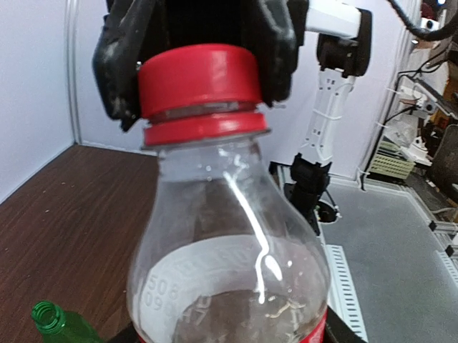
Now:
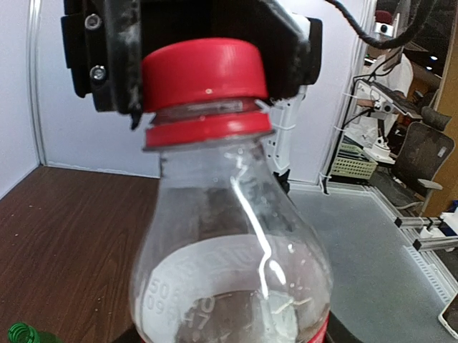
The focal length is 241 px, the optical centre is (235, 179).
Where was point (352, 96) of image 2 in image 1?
[395, 91]
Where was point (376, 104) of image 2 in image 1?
[418, 103]
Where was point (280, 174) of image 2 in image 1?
[322, 165]
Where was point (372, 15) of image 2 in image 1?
[418, 10]
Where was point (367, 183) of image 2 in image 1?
[403, 183]
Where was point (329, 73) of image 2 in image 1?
[375, 66]
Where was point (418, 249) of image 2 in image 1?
[450, 255]
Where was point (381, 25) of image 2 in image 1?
[427, 20]
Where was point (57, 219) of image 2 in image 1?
[90, 197]
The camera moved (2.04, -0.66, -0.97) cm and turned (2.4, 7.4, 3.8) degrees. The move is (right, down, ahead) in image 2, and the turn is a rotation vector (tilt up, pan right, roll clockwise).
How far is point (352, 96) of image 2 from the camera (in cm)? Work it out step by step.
In image 1: (395, 91)
Lens distortion: too large to triangulate
Depth by eye ~ 65.0 cm
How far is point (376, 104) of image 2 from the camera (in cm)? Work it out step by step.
In image 1: (418, 103)
Lens distortion: too large to triangulate
Depth by eye ~ 67.5 cm
